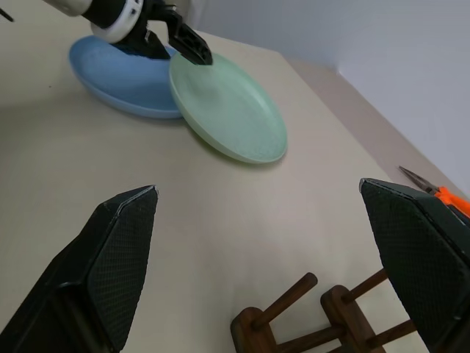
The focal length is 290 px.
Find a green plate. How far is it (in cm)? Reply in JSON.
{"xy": [225, 107], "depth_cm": 41.3}
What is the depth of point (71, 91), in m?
0.320
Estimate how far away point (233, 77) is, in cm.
43.5
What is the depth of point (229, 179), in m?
0.326
